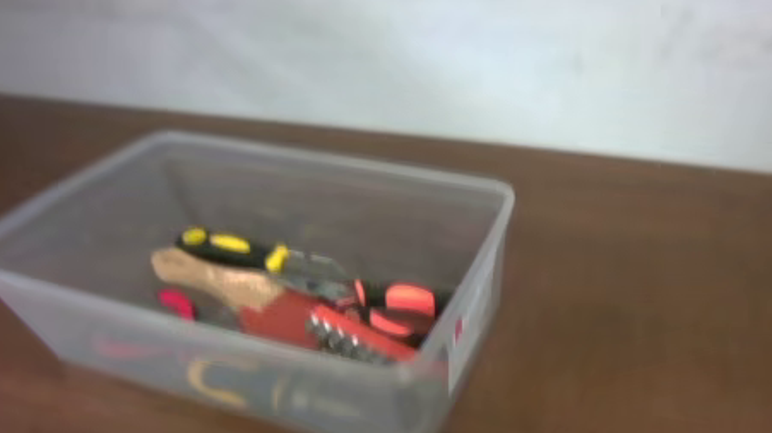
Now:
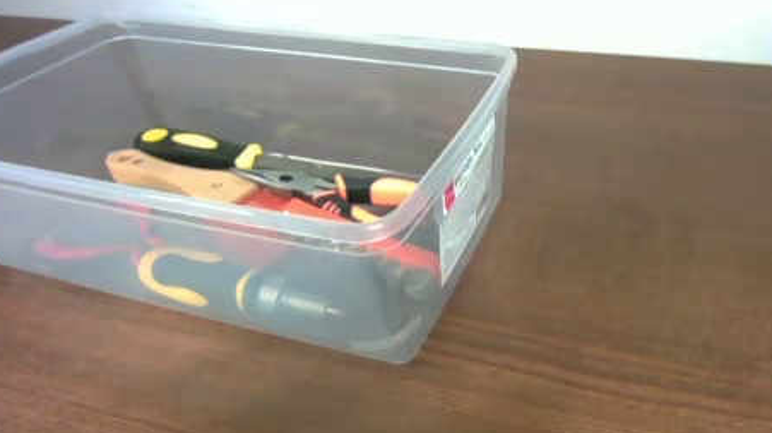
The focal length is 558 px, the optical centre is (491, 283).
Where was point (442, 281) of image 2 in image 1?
[449, 391]
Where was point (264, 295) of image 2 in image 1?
[297, 400]
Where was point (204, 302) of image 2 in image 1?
[244, 404]
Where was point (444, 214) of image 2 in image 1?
[453, 343]
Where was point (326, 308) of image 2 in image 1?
[350, 418]
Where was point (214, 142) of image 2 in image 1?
[247, 245]
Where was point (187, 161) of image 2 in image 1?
[223, 261]
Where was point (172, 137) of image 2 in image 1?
[210, 239]
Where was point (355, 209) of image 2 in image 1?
[372, 314]
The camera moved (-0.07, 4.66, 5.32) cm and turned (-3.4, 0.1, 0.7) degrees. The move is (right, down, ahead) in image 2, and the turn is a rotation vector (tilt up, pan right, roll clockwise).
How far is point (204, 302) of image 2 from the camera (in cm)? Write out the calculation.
In image 1: (244, 404)
Lens distortion: small
With the camera's turn undone = (244, 404) rotated by (3.4, -0.1, -0.7) degrees = (247, 373)
Shift in y = 373 - 302 = 71 px
Pixels from centre = 373 - 283 = 90 px
Depth = (focal length * move down - pixels from centre * move ahead) / shift = (558 * 4.66 - 90 * 5.32) / 71 = (2600.28 - 478.8) / 71 = 2121.48 / 71 = 29.9 cm
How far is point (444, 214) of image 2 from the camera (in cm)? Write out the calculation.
In image 1: (453, 343)
Lens distortion: small
With the camera's turn undone = (453, 343) rotated by (3.4, -0.1, -0.7) degrees = (453, 310)
Shift in y = 310 - 214 = 96 px
Pixels from centre = 310 - 283 = 27 px
Depth = (focal length * move down - pixels from centre * move ahead) / shift = (558 * 4.66 - 27 * 5.32) / 96 = (2600.28 - 143.64) / 96 = 2456.64 / 96 = 25.6 cm
